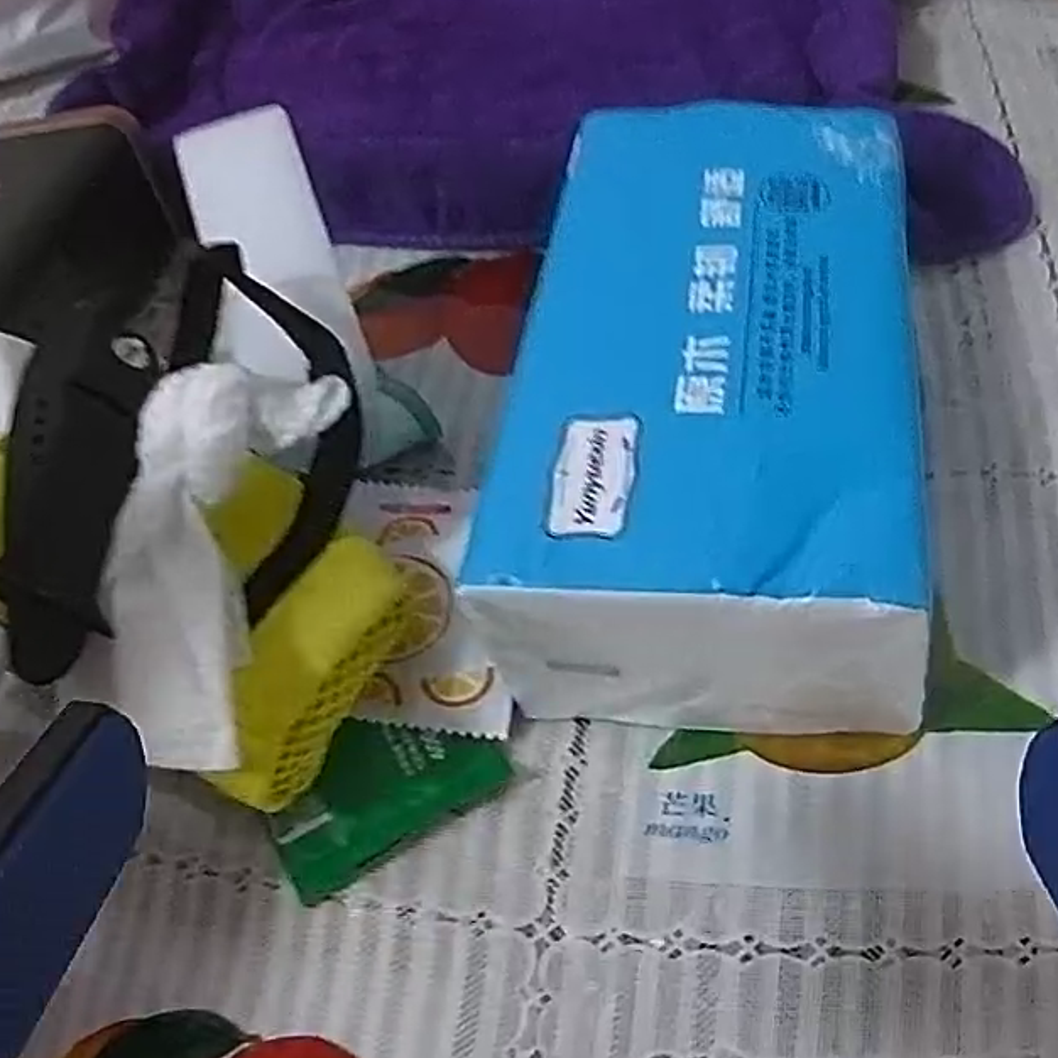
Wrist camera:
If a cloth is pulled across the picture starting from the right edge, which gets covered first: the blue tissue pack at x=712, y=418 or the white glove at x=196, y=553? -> the blue tissue pack
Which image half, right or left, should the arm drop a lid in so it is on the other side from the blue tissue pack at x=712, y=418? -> left
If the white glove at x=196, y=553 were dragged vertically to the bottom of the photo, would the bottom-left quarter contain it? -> yes
